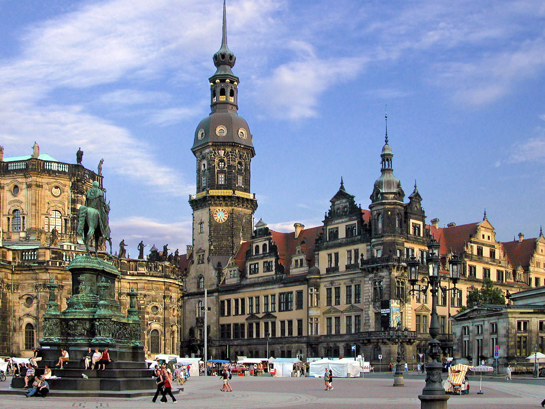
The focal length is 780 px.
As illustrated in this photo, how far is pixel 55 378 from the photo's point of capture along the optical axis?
3275 cm

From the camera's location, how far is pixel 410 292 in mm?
30977

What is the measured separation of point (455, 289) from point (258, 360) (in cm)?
4200

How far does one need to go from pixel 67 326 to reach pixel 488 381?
2945 centimetres

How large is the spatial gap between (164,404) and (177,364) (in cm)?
3281

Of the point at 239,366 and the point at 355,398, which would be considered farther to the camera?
the point at 239,366

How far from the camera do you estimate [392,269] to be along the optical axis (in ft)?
254

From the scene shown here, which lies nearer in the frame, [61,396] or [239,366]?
[61,396]

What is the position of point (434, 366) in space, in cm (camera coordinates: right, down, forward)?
(513, 512, 2458)

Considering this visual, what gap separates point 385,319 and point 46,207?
36.3m

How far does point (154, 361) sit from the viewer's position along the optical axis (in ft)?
189

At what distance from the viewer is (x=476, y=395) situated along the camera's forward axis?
1421 inches

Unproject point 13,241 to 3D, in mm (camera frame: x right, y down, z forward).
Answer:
(-26158, 3722, 79099)

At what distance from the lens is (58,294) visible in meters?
72.7

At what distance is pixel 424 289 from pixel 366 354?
4830cm

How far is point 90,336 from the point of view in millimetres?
35486

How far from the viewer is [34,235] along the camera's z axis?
260 feet

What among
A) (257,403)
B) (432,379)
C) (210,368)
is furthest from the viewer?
(210,368)

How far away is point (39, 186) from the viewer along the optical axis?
7976 cm

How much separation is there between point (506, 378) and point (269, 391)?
74.0 feet

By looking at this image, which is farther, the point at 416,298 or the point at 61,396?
the point at 416,298

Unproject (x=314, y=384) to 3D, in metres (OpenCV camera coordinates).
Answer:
(2.64, 11.26, 48.63)

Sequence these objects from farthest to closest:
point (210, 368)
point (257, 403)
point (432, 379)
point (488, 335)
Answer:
point (210, 368) → point (488, 335) → point (257, 403) → point (432, 379)
